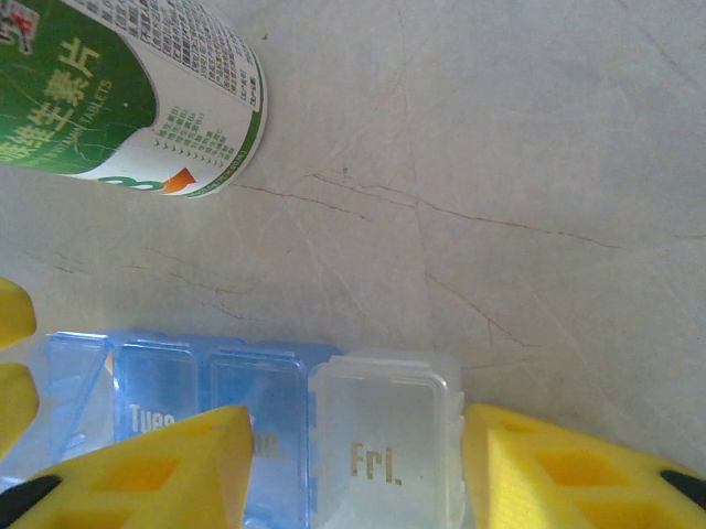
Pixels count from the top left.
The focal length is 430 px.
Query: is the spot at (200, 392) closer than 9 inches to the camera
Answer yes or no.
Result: Yes.
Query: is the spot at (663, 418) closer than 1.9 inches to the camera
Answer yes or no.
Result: No.
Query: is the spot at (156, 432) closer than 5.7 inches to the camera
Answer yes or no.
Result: Yes.
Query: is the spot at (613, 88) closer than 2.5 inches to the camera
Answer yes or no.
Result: No.
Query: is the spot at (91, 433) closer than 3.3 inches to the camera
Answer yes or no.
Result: No.
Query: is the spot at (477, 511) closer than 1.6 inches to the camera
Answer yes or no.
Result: No.
